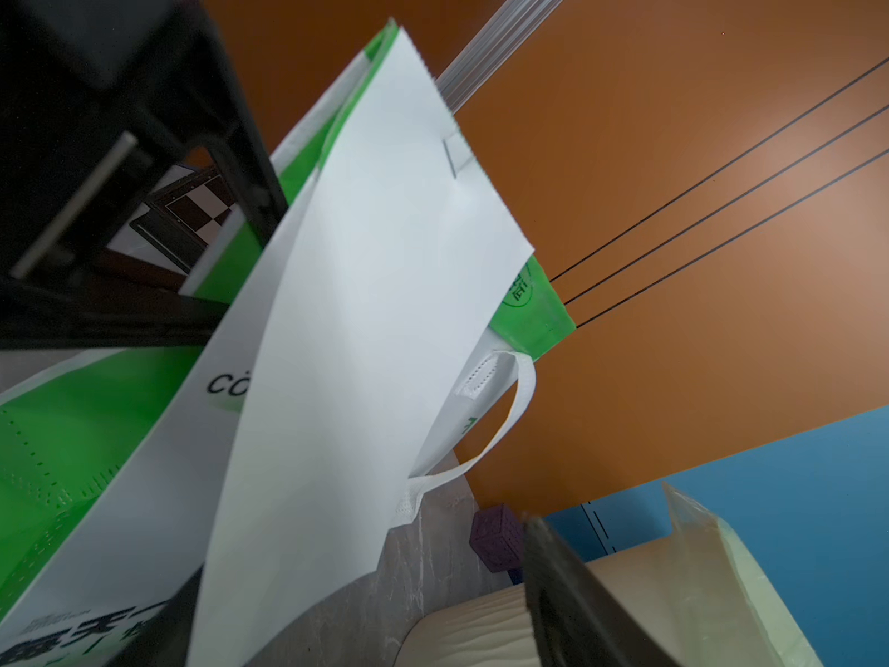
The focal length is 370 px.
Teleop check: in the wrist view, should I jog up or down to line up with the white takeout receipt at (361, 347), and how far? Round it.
up 0.04 m
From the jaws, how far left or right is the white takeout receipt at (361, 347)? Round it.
left 0.01 m
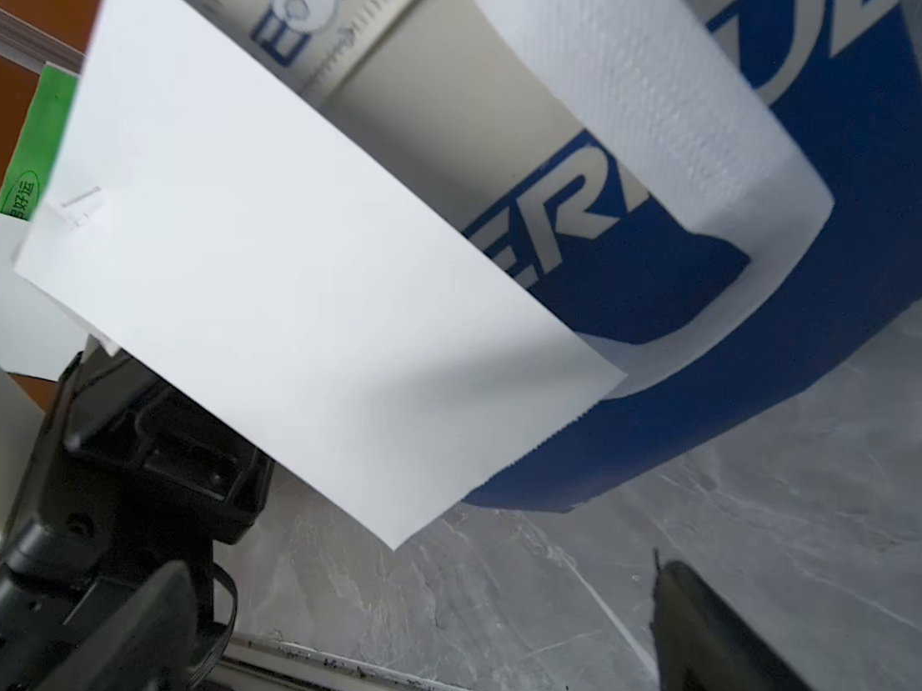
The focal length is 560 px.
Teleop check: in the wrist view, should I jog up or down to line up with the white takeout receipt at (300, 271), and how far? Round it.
up 0.03 m
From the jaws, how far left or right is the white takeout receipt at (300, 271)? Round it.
left 0.03 m
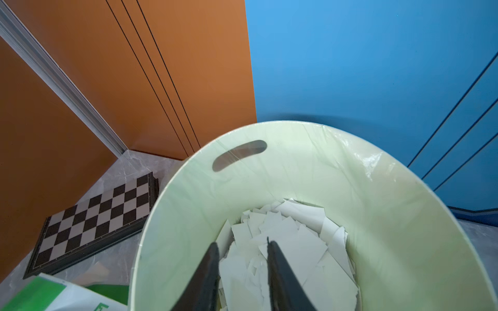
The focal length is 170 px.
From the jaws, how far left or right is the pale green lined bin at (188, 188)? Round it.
left 0.07 m
